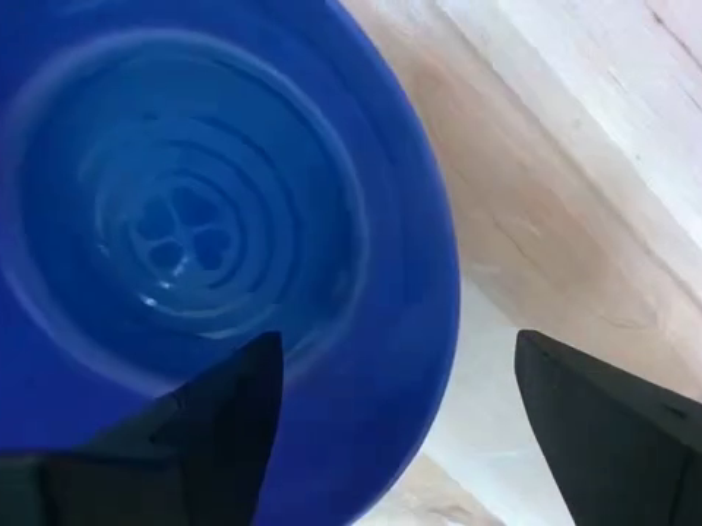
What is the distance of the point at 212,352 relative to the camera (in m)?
0.12

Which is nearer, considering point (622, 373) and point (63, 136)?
point (622, 373)

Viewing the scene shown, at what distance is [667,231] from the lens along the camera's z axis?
10.8 centimetres

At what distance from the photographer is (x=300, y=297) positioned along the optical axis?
0.394ft

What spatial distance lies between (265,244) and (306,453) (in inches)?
1.96

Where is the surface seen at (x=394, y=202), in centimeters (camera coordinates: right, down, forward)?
(1.0, -1.4, 11.0)

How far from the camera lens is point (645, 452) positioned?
0.07 metres

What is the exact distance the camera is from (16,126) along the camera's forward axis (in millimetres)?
114

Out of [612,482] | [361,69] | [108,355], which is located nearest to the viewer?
[612,482]

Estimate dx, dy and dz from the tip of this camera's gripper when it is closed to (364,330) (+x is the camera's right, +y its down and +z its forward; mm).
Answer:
(-8, -3, 7)

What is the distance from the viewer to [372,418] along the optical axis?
0.10m

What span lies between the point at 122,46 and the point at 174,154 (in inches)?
1.00

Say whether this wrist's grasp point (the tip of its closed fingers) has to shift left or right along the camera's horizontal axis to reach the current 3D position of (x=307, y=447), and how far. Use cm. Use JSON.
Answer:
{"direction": "left", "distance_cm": 2.1}

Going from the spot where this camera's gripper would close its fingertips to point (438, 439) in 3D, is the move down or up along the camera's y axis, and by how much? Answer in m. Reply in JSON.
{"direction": "down", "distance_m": 0.029}

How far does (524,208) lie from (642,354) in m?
0.05

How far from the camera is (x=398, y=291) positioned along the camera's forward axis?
4.44 inches

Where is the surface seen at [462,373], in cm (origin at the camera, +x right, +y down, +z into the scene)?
(2.9, 2.9, 12.3)

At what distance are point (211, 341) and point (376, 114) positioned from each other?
0.07 metres

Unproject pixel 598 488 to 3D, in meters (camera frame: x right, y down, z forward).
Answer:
(0.040, 0.037, 0.075)

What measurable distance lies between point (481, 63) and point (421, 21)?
1.5 cm

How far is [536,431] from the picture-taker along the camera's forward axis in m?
0.10

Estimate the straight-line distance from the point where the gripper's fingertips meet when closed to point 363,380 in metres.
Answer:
0.01

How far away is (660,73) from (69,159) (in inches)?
5.34

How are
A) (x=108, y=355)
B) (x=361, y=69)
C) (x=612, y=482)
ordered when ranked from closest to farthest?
(x=612, y=482) → (x=361, y=69) → (x=108, y=355)

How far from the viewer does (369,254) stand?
0.11 metres

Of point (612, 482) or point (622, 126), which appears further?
point (622, 126)
